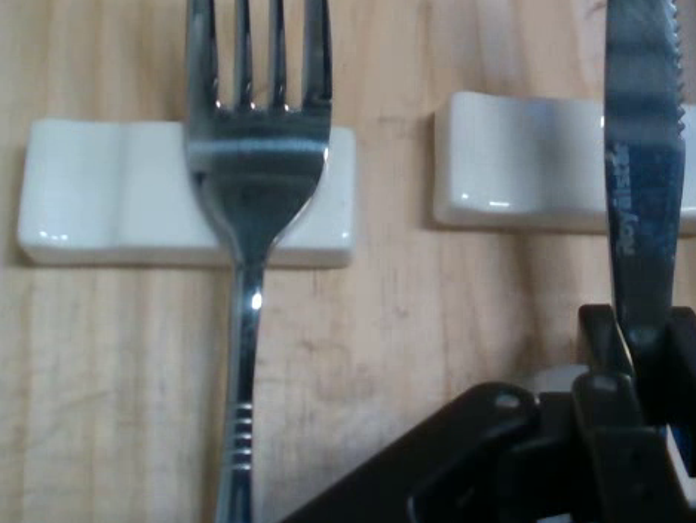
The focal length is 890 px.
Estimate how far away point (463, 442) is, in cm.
12.6
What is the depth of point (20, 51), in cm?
22.7
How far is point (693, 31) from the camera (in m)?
0.26
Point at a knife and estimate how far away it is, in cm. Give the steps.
Location: (641, 137)
Edge pixels: (604, 112), (684, 112)
Span in the image = 684 - 604 = 80 px
Actual span ≈ 1.5 cm
Distance from the camera = focal length × actual span / span in the image = 890 × 1.5 / 80 = 16.7 cm
